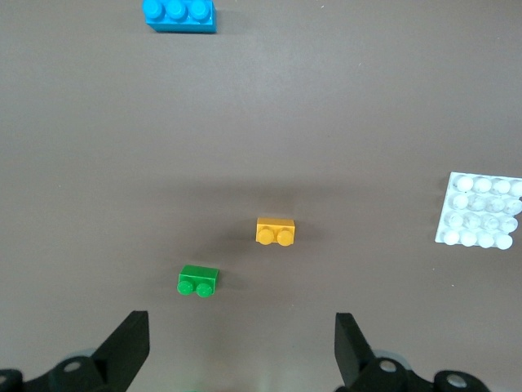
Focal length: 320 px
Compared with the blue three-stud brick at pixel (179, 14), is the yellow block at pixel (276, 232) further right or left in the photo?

right

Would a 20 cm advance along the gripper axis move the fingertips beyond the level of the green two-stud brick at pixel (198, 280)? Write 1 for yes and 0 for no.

0

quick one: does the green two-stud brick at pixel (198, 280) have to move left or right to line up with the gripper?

right

